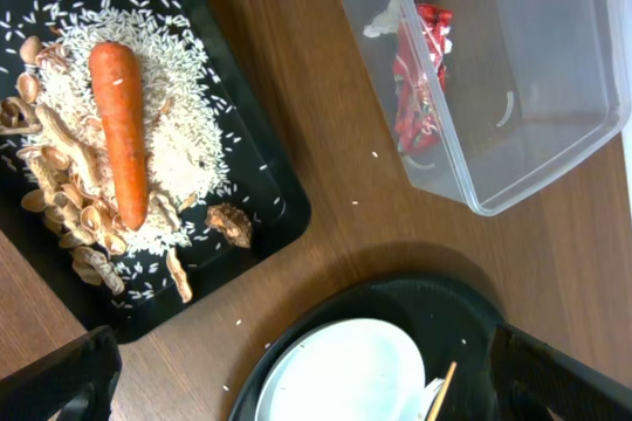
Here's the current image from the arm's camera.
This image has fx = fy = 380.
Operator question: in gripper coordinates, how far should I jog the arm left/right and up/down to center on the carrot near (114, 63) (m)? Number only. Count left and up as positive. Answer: 0.127, 0.050
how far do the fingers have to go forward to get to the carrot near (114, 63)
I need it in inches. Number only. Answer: 7.7
